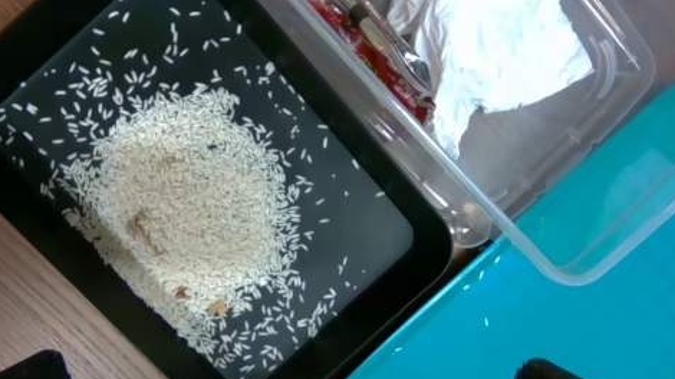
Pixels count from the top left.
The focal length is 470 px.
Looking through the camera, pixel [355, 96] is about 29.2cm away.
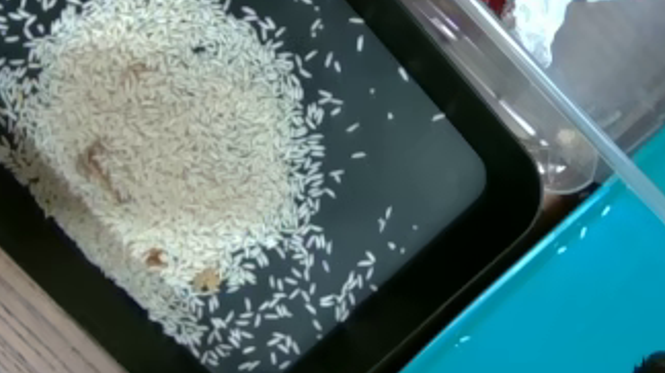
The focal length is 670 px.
Looking through the camera, pixel [442, 296] is about 31.4cm away.
